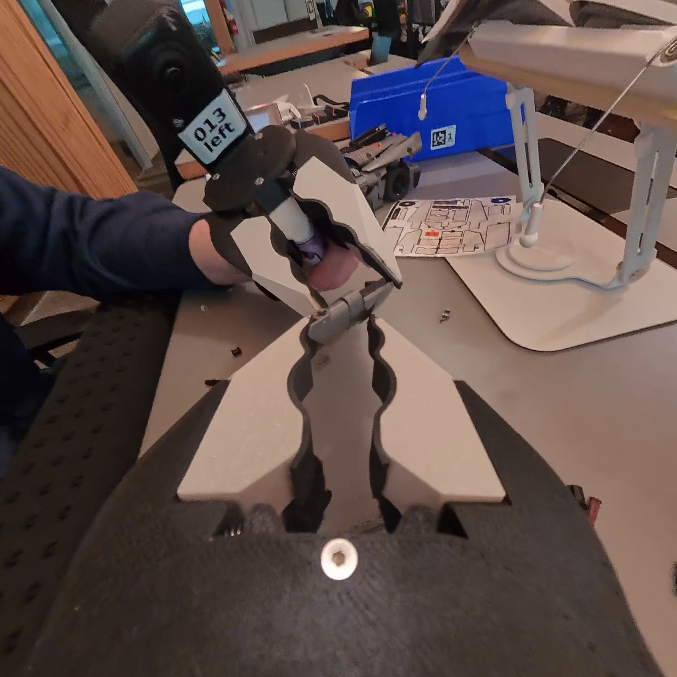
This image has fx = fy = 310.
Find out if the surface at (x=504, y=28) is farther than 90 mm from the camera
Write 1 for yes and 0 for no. 1
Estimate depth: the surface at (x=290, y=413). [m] 0.081 m
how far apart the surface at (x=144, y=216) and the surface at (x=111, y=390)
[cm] 19.9 cm
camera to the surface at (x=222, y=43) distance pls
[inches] 147.9 in
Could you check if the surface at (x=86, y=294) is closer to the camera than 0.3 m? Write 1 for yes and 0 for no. 0
